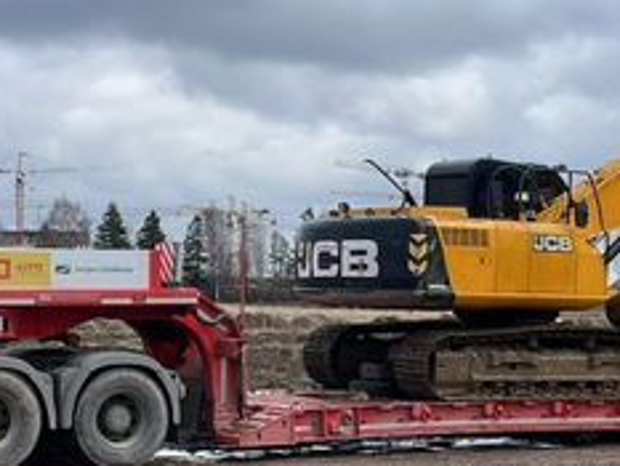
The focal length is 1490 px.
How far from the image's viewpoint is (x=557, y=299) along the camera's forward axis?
16.4 meters

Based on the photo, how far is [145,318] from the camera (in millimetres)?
14403

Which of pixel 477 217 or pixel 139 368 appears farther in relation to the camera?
pixel 477 217

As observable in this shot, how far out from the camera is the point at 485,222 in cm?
1587

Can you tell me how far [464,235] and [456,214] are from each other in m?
0.47

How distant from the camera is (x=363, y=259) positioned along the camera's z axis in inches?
622

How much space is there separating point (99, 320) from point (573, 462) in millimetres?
5050

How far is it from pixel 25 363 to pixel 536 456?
5.66 m

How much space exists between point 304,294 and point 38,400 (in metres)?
4.27

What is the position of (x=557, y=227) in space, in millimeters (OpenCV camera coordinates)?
(2689, -48, 16443)

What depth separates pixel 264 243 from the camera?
22.7 metres

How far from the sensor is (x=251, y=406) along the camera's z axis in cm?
1534

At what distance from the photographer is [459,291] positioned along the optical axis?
51.1 feet

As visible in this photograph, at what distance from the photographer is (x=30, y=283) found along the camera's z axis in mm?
13514

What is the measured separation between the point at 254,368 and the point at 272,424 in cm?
1189

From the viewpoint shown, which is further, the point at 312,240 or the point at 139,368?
the point at 312,240

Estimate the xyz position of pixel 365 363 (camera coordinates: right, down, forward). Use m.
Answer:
(0.65, 1.51, 17.28)

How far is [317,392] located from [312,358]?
3.65 feet

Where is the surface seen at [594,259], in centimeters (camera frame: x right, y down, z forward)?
(313, 30, 1664)

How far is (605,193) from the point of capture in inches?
673
